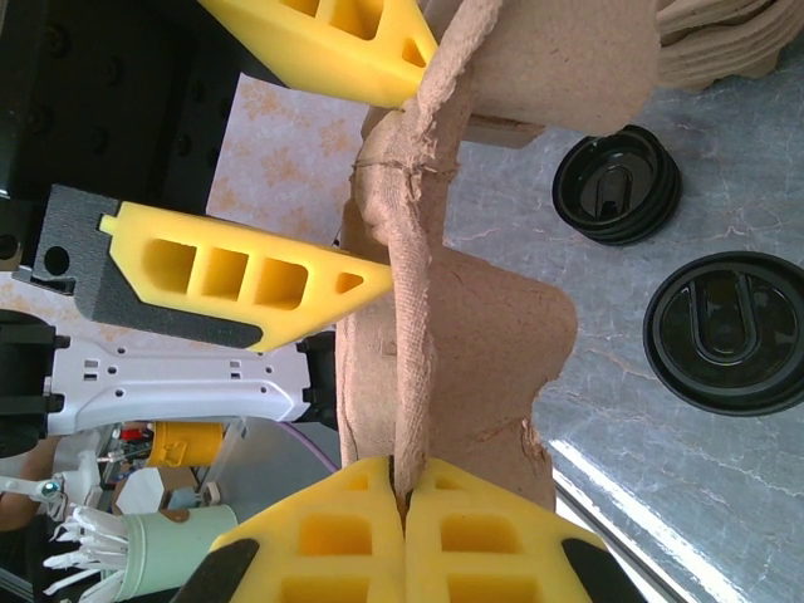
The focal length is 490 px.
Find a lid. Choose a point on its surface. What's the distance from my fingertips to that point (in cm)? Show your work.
Where the fingertips would meet: at (409, 482), depth ≈ 9.3 cm
Lid: at (724, 342), depth ≈ 25.5 cm
Ahead = object depth - fingertip depth = 25.5 - 9.3 = 16.2 cm
Right of the fingertips ≈ 16.6 cm
Down from the fingertips ≈ -1.2 cm
Distance = sqrt(ahead^2 + right^2 + down^2) = sqrt(16.2^2 + 16.6^2 + (-1.2)^2) = 23.2 cm
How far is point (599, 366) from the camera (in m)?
0.418
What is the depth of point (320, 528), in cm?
7.1
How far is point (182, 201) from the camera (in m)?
0.146
